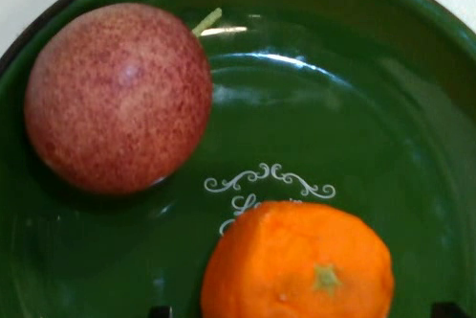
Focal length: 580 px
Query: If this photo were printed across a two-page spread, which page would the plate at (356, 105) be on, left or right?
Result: right
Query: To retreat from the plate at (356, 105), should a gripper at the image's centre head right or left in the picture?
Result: left
